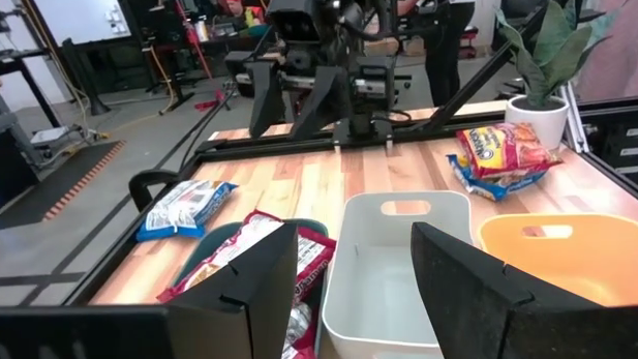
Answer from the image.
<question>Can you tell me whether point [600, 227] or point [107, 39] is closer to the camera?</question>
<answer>Point [600, 227] is the nearer one.</answer>
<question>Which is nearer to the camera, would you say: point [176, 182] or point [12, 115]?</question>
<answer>Point [176, 182] is nearer.</answer>
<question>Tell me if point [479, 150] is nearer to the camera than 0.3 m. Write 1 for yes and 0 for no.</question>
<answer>0</answer>
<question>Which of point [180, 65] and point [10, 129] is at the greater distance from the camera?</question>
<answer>Point [180, 65] is farther.</answer>
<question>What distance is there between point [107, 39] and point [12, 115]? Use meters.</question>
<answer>Roughly 1.8 m in a straight line.</answer>
